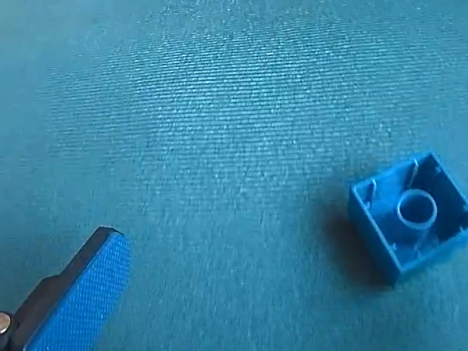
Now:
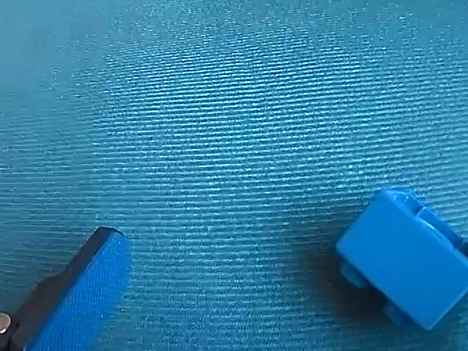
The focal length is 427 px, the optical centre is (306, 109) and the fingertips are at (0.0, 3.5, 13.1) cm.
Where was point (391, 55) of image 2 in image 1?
[400, 49]
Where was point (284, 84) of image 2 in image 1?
[296, 74]
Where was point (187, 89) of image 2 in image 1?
[203, 80]
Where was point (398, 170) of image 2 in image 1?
[401, 149]
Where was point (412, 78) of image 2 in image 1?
[418, 68]
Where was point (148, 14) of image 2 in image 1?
[169, 10]
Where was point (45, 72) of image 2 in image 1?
[63, 67]
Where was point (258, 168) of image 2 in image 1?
[272, 149]
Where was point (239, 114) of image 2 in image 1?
[255, 101]
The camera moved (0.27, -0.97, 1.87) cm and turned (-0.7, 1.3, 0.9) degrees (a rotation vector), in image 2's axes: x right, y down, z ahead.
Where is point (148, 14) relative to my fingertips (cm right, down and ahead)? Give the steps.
Match in image 1: (169, 10)
Lens distortion: too large to triangulate
Depth by eye ≈ 20.6 cm
Right of the camera ≈ -8.1 cm
Down from the camera ≈ -4.9 cm
From the fingertips = (right, down, depth) − fingertips = (-8.1, -4.9, 20.6) − (0.0, 3.5, 13.1) = (-8.1, -8.4, 7.5) cm
Between the fingers? no
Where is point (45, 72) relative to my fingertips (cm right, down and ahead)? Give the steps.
Match in image 1: (63, 67)
Lens distortion: too large to triangulate
Depth by eye ≈ 18.2 cm
Right of the camera ≈ -12.9 cm
Down from the camera ≈ -1.8 cm
From the fingertips = (right, down, depth) − fingertips = (-12.9, -1.8, 18.2) − (0.0, 3.5, 13.1) = (-12.9, -5.3, 5.1) cm
Between the fingers? no
